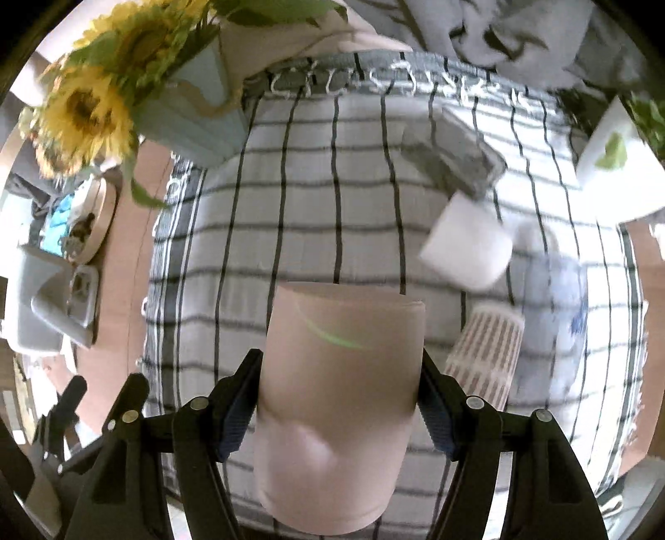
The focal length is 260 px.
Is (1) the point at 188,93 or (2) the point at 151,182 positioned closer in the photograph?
(1) the point at 188,93

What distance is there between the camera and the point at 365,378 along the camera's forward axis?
0.277 feet

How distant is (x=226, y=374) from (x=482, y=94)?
1.589ft

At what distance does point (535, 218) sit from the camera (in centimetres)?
22.0

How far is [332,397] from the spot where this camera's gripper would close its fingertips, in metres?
0.047

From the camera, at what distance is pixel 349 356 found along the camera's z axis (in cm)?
8.4

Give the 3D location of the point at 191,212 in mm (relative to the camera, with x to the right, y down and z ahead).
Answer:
(-186, -94, 283)

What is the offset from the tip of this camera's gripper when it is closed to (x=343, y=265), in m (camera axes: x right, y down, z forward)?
(0.006, -0.055, 0.112)

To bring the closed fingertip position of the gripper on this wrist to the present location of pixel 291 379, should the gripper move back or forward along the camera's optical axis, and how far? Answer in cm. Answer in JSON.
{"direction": "back", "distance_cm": 4.3}

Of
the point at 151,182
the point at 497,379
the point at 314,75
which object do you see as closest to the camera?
the point at 497,379

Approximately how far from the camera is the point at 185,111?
0.580 ft

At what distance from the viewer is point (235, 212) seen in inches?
10.68

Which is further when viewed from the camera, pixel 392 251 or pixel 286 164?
pixel 286 164

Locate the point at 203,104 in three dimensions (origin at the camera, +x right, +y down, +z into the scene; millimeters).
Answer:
(-135, -184, 185)

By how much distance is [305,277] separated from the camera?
0.802 feet

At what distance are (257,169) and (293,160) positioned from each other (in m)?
0.045

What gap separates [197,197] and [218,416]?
304 millimetres

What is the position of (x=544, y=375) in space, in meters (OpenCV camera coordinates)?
(0.219, 0.095, 0.190)

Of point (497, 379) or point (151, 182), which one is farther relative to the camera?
point (151, 182)

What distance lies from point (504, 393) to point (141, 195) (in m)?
0.351

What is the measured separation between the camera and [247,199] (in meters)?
0.272

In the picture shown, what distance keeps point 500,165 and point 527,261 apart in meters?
0.103

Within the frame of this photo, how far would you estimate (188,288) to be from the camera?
0.262 metres

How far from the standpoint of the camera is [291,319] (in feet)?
0.297

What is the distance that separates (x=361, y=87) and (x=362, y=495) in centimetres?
41.0

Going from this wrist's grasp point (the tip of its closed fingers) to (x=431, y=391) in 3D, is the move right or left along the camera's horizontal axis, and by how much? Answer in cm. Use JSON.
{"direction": "right", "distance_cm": 3.4}

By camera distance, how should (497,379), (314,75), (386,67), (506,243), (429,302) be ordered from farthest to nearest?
1. (314,75)
2. (386,67)
3. (429,302)
4. (506,243)
5. (497,379)
